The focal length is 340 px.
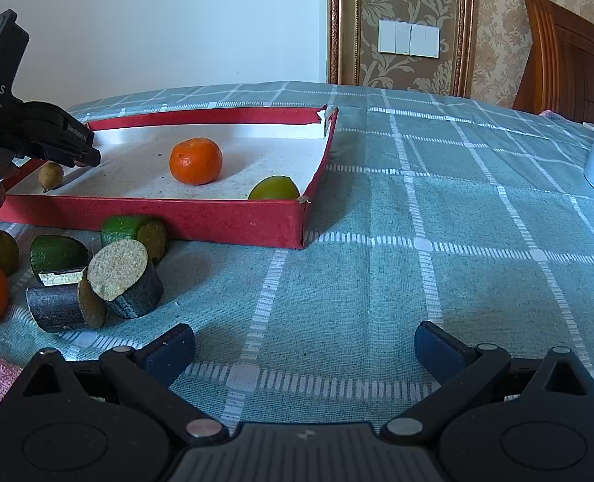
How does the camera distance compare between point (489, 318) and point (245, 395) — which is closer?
point (245, 395)

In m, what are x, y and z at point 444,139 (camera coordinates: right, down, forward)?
(0.178, -0.124, 0.377)

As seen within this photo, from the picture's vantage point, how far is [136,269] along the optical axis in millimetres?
155

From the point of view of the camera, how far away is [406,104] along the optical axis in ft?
1.628

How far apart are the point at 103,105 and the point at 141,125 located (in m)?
0.369

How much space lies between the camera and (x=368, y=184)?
28.0cm

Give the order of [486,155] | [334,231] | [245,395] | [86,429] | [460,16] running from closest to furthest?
1. [86,429]
2. [245,395]
3. [334,231]
4. [486,155]
5. [460,16]

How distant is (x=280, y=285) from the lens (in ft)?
0.613

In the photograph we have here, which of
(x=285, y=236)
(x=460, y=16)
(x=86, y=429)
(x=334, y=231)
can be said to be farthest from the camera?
(x=460, y=16)

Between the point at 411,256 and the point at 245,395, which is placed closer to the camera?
the point at 245,395

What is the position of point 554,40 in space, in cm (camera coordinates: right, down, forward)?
(78.3, -62.2, 68.8)

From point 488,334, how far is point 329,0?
0.821 meters

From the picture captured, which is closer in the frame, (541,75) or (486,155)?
(486,155)

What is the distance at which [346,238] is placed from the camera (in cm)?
21.9

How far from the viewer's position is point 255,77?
86.0 cm

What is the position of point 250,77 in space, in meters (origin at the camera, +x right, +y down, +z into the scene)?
(-0.129, -0.448, 0.857)

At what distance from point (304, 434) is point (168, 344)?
69 mm

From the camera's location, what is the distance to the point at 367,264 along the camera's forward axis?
0.199m

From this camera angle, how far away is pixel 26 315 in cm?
16.2

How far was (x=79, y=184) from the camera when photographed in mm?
297

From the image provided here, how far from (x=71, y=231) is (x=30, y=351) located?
0.120 m

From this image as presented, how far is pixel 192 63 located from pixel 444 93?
0.707 meters

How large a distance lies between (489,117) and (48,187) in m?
0.623
